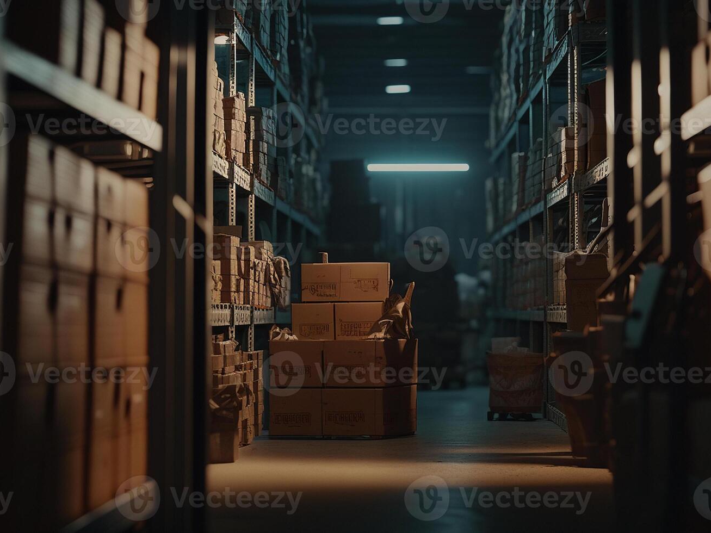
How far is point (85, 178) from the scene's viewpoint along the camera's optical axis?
3824 mm

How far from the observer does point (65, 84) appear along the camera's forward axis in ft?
11.0

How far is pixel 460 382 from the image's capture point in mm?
15385

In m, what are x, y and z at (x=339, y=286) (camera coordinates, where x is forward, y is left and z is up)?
(9.22, 0.16, -0.20)

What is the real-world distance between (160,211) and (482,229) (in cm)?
1573

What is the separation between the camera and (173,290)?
164 inches

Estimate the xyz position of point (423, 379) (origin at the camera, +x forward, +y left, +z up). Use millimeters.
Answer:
(15812, -1194, -1980)

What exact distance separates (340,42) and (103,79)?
40.2 feet

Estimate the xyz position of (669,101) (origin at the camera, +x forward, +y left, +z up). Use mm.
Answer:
(4148, -1460, 767)

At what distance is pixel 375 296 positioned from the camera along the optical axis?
9.19 m

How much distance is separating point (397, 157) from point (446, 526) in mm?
15658

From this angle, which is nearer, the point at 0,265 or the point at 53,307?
the point at 0,265

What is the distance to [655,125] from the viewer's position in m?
4.42

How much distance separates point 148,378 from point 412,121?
16018 millimetres

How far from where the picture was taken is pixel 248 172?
905cm

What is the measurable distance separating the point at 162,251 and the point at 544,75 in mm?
6825

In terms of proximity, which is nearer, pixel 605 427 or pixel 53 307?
pixel 53 307

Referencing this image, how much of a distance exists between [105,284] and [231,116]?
4554 millimetres

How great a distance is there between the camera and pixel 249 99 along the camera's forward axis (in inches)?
371

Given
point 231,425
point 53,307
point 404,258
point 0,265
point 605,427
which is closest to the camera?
point 0,265

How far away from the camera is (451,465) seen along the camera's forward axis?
680 cm

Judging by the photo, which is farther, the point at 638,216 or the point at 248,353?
the point at 248,353

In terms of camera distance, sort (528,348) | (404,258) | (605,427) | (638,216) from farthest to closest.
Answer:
(404,258), (528,348), (605,427), (638,216)
